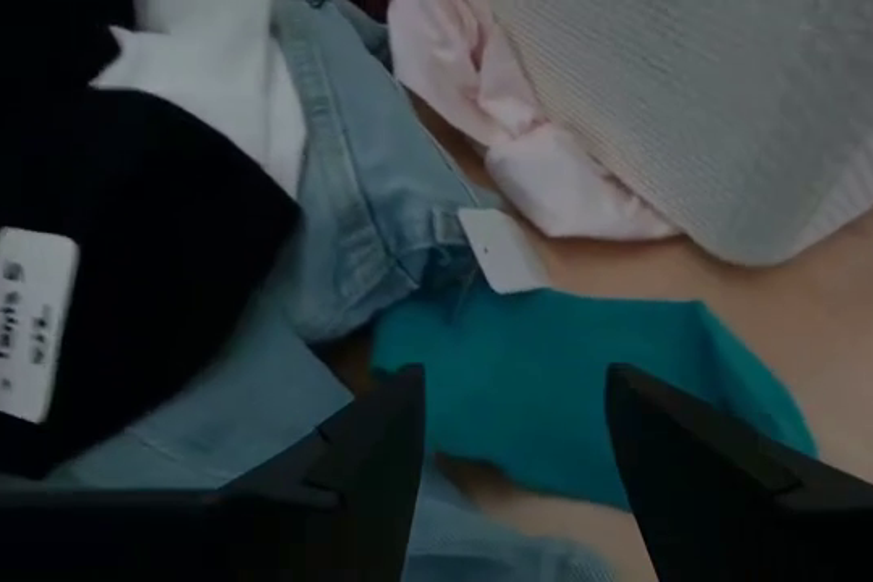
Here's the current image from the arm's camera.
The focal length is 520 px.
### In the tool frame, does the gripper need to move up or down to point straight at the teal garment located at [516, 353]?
In the end effector's frame, pointing straight at the teal garment located at [516, 353] requires the gripper to move down.

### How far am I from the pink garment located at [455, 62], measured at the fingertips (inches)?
8.0 in, roughly.

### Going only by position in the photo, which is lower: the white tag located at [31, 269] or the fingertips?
In the photo, the fingertips appear lower than the white tag located at [31, 269].

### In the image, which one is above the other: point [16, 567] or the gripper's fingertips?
In the image, the gripper's fingertips are above point [16, 567].

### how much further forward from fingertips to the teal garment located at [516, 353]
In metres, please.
Roughly 0.075 m.

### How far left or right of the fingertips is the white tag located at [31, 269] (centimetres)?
13.3 cm left to line up with the white tag located at [31, 269].

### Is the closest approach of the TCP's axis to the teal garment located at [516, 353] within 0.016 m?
no

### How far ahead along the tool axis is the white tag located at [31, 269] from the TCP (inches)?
It's 1.7 in.

